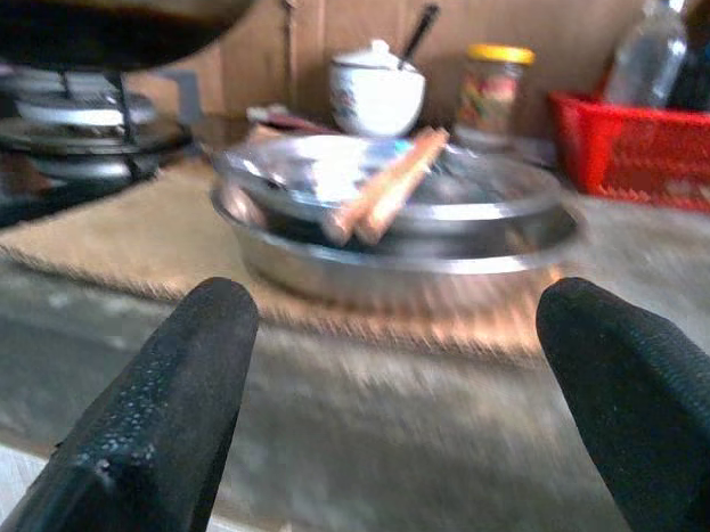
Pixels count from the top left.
* **depth of the spot at (62, 128):** 42 cm
* **more remote of the spot at (539, 506) and the spot at (195, 371):** The spot at (539, 506)
* **farther from viewpoint the spot at (464, 160) vs the spot at (701, 117):** The spot at (701, 117)
* **measured distance the spot at (701, 117) to the spot at (464, 160):** 24 cm
* **measured depth of the spot at (18, 32):** 34 cm
* **the spot at (81, 395) z-depth:** 19 cm
